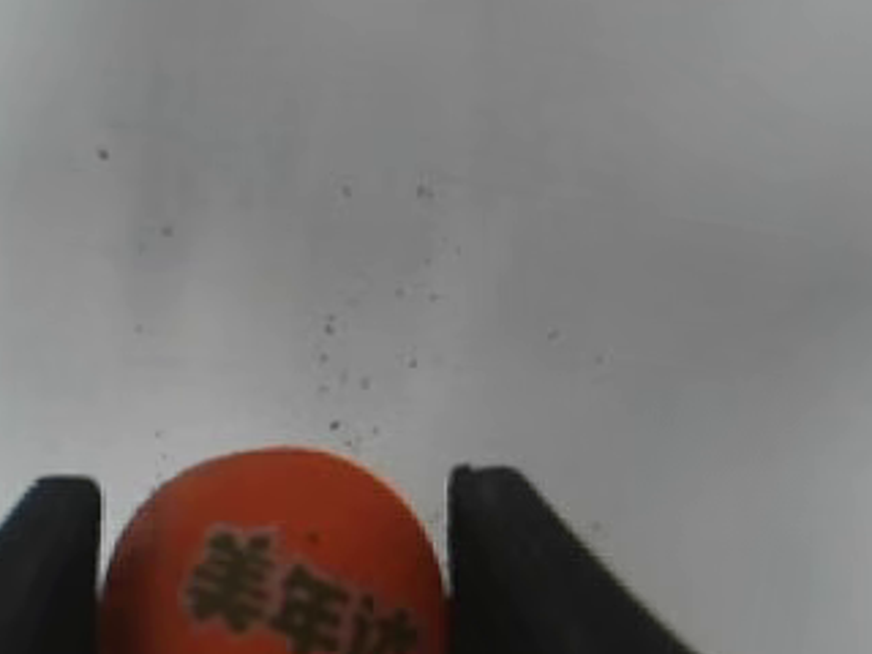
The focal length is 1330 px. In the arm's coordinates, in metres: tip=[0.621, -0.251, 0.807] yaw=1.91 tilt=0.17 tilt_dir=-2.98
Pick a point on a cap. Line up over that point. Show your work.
Cap: at (273, 622)
Spot straight below the gripper: (282, 584)
Offset right in the picture ≈ -0.001 m
Offset up in the picture ≈ 0.005 m, ignoring height (the point only appears below the landing spot because of the viewpoint)
Picture right, in the arm's axes = (cos(yaw), sin(yaw)) = (cos(1.91), sin(1.91)) = (-0.333, 0.943)
Picture up, in the arm's axes = (-sin(yaw), cos(yaw)) = (-0.943, -0.333)
Move = offset right * picture right + offset up * picture up = -0.001 * (-0.333, 0.943) + 0.005 * (-0.943, -0.333) = (-0.004, -0.003) m
New position = tip + move = (0.621, -0.251) + (-0.004, -0.003) = (0.617, -0.254) m
Length of the move = sqrt((-0.004)^2 + (-0.003)^2) = 0.005 m
Lined up before moving (within 0.02 m)? 0.005 < 0.02, so yes
